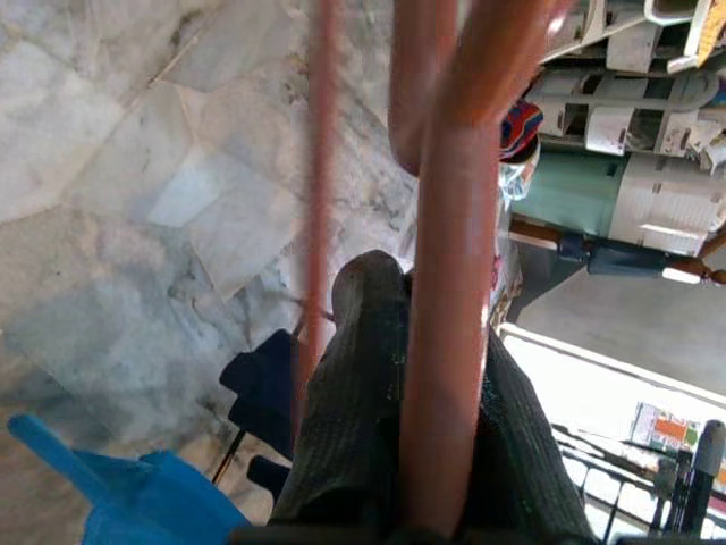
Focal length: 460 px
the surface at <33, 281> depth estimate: 68 cm
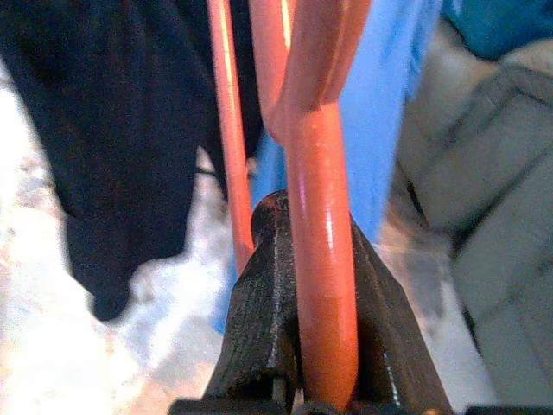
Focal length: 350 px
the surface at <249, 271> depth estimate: 7 cm
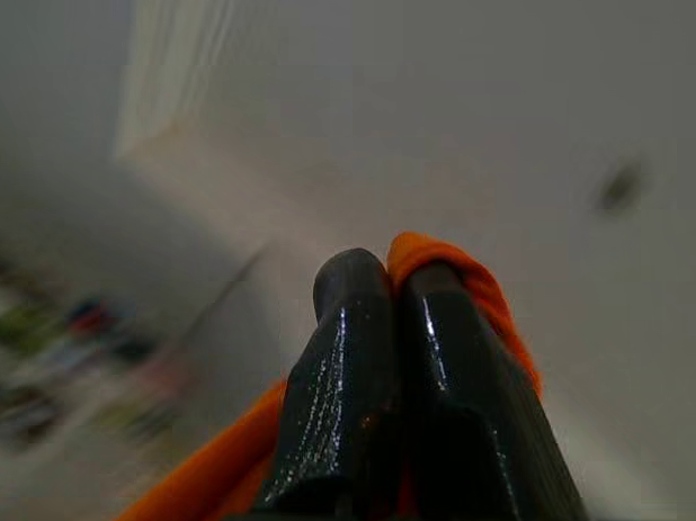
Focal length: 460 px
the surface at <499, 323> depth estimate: 8 cm
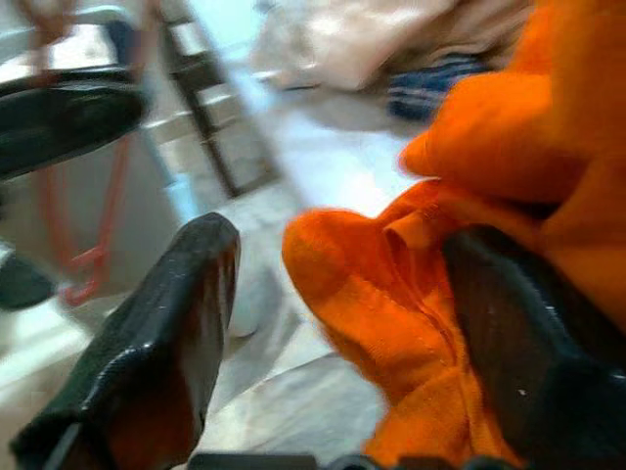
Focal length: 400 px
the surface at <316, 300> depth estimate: 11 cm
